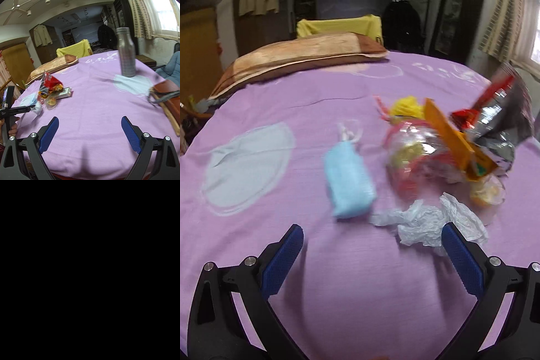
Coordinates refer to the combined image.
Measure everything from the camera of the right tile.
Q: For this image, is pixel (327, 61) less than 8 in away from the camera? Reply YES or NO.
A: NO
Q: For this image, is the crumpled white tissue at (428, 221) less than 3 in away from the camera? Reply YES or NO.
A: NO
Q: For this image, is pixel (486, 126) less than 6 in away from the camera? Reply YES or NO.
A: YES
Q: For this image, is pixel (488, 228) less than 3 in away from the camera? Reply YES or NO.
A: NO
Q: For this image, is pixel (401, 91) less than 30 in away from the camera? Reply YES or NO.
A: YES
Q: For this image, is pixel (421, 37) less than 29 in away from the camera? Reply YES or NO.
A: NO
